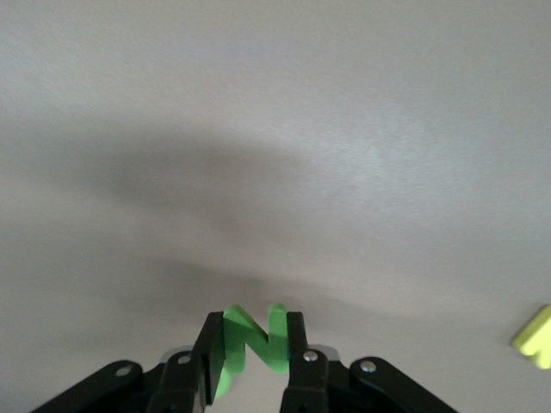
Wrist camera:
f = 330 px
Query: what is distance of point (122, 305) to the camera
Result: 19.0 centimetres
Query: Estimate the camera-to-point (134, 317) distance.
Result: 19.1 centimetres
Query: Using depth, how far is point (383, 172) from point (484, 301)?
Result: 10.0 centimetres
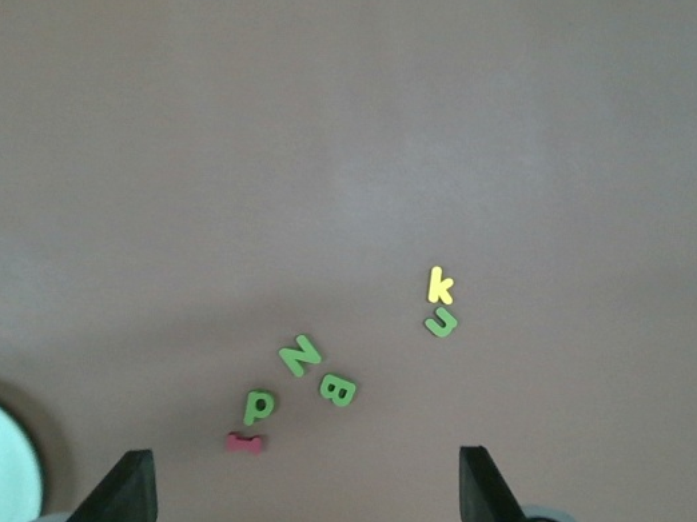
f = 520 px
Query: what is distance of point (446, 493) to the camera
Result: 49.5 centimetres
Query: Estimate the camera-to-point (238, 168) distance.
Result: 48.6 centimetres
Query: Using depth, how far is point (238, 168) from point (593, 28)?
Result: 36.0 centimetres
